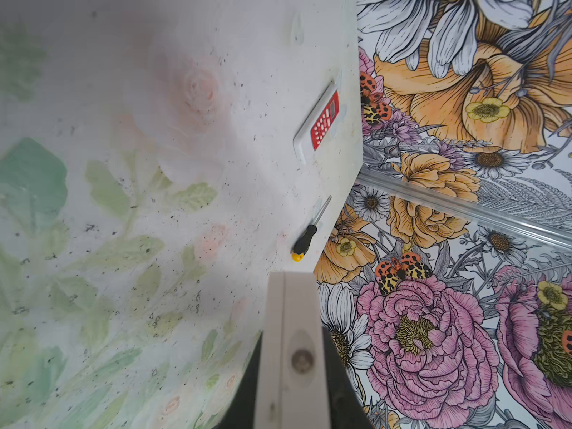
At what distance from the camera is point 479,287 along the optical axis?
643mm

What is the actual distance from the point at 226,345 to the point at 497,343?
66.5cm

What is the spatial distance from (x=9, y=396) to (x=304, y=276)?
229mm

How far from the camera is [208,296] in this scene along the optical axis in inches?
12.54

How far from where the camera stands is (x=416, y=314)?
0.669 meters

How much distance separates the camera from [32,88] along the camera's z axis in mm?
130

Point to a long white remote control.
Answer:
(295, 308)

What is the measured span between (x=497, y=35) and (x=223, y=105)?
0.406 m

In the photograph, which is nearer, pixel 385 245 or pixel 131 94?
pixel 131 94

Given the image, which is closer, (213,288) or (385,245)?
(213,288)

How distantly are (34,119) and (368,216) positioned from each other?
79.0cm

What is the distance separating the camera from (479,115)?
446 mm

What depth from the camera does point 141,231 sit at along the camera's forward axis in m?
0.211

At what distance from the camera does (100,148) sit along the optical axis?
165 mm

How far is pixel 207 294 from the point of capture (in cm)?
31.7

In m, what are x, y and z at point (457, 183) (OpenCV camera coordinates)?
(0.477, -0.082, 0.646)

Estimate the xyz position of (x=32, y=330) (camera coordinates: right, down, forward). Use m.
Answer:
(-0.169, 0.072, 0.171)

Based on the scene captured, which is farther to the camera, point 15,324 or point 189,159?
point 189,159
